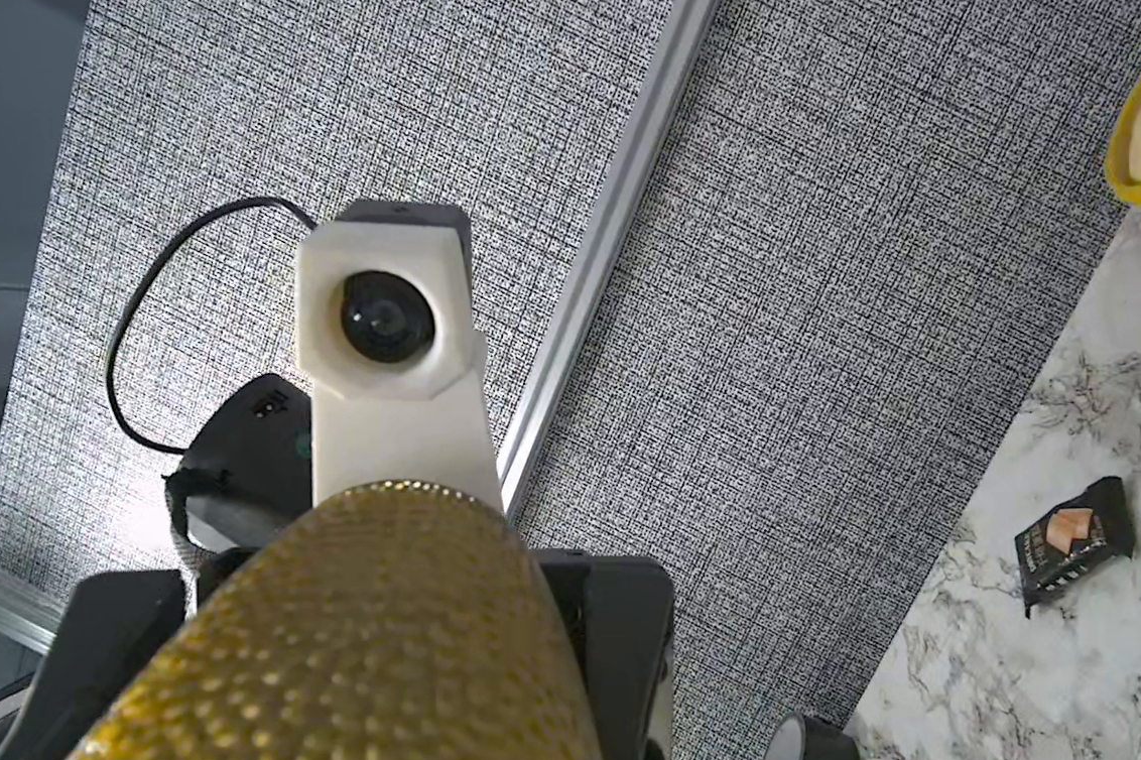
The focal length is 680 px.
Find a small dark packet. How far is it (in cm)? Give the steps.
Position in the image: (1087, 531)
Edges: (1019, 574), (1128, 508)
Size in the image = sqrt((1128 - 1019)**2 + (574 - 508)**2) = 127 px
Physical size ~ 7.7 cm
Depth = focal length * physical size / size in the image = 680 * 7.7 / 127 = 41.2 cm
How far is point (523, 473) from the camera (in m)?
0.696
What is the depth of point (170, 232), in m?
0.711
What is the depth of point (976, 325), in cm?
62.3
